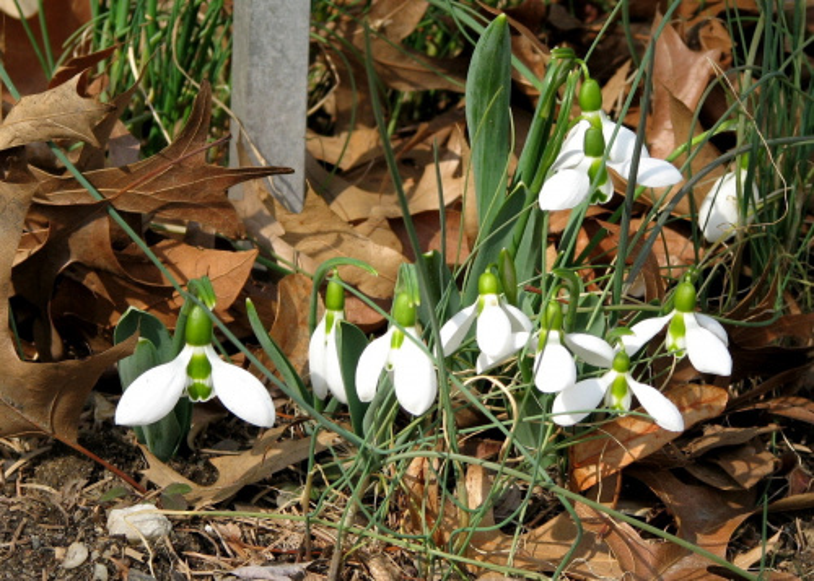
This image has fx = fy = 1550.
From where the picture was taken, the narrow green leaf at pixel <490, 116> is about 52.4 cm away.
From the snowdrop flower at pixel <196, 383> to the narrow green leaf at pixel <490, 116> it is 13.7 cm.
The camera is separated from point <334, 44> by 69.0 cm.
